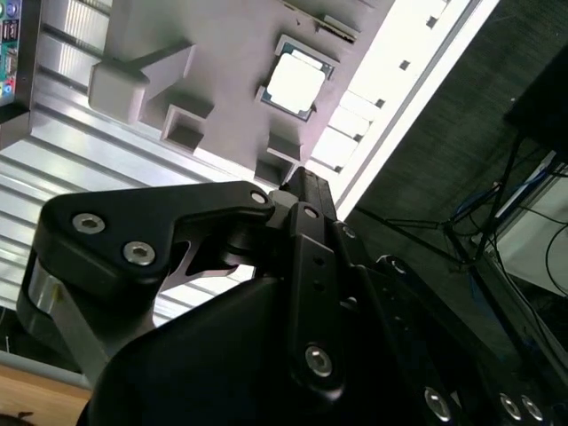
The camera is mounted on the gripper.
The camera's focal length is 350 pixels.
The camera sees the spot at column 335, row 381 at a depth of 6cm.
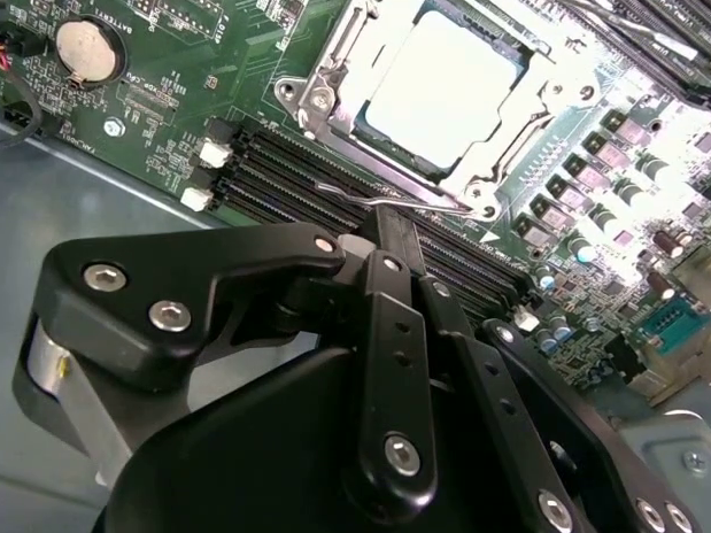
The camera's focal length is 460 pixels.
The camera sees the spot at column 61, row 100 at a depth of 17cm.
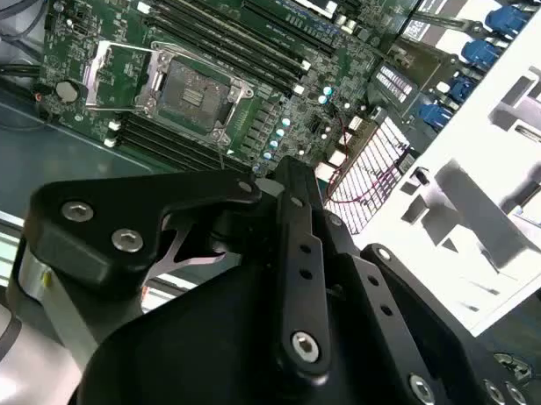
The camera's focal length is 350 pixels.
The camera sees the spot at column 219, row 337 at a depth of 7cm.
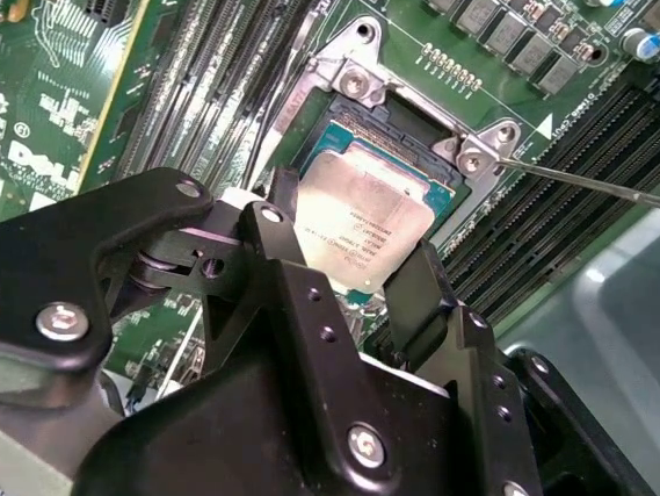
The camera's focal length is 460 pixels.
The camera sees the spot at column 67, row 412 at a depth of 6cm.
